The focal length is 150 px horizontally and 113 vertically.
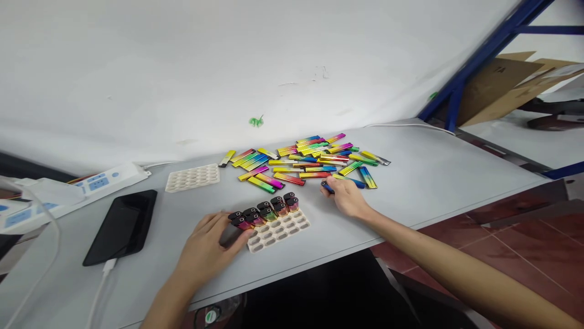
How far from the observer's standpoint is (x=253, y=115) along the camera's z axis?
373 millimetres

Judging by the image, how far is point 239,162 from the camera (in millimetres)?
396

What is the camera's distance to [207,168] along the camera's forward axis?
387 millimetres

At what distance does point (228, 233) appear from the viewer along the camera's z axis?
0.923 ft

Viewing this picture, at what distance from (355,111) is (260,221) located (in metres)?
0.488

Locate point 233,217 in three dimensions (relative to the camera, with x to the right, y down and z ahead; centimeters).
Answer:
(-9.4, 10.8, 22.4)

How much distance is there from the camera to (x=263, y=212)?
228 millimetres

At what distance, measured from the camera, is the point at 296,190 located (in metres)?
0.345

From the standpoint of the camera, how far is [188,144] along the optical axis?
391 millimetres

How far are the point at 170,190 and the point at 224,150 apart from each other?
18.7 centimetres

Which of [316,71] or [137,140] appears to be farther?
[137,140]

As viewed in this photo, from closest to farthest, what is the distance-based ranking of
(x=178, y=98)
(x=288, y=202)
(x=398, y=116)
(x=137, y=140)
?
(x=288, y=202) → (x=178, y=98) → (x=137, y=140) → (x=398, y=116)

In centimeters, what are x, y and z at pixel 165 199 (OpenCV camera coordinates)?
(-30.0, 10.6, 33.6)

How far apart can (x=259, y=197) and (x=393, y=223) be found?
261mm

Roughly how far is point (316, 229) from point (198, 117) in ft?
1.369

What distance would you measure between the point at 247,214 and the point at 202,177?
0.716 feet

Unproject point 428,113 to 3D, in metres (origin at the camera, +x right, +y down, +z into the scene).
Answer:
(0.517, -0.264, 0.564)

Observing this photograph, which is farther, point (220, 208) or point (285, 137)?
point (285, 137)

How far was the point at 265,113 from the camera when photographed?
0.375 meters

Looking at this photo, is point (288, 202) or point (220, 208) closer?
point (288, 202)

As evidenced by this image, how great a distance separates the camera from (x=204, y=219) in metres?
0.256

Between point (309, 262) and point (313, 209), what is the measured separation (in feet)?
0.375

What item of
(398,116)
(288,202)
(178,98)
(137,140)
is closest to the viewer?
(288,202)
